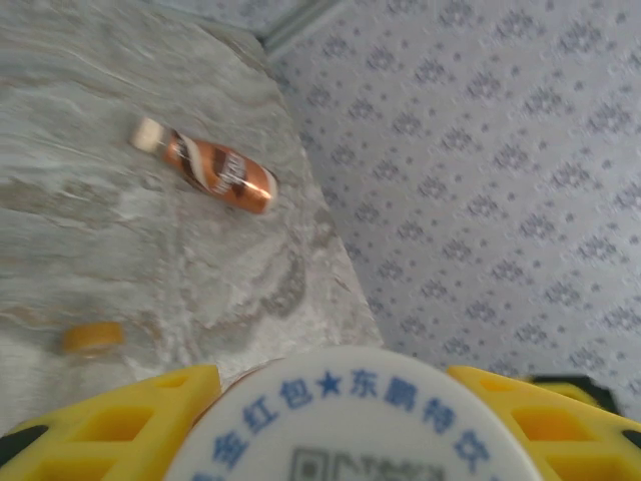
> Which object is smaller, the bottle @ (221, 172) or the white cap @ (147, 134), in terms of real physical size? Format: JSON
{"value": "white cap"}
> Keeping the camera still, which direction would the white cap @ (147, 134) have to move to be centred left-to-right in the image? Answer left or right. Format: JSON
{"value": "right"}
